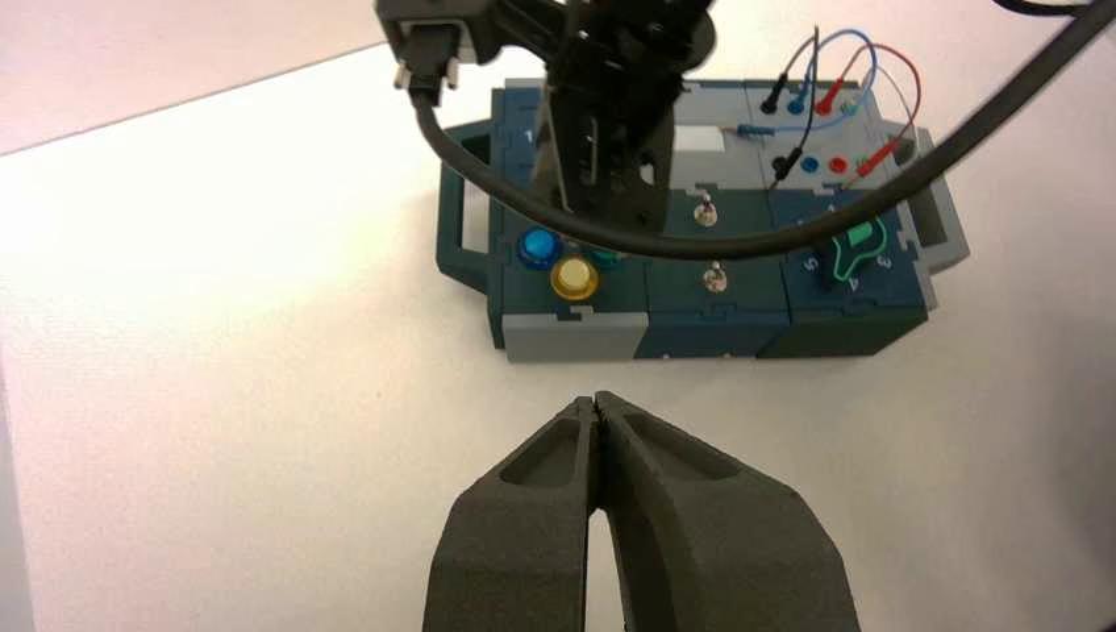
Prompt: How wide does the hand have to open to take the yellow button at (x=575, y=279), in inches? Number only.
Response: 1.2

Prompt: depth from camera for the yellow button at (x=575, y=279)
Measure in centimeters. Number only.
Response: 38.8

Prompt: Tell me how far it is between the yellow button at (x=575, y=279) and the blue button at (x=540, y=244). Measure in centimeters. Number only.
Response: 3.6

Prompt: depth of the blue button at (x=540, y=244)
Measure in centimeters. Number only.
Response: 39.7

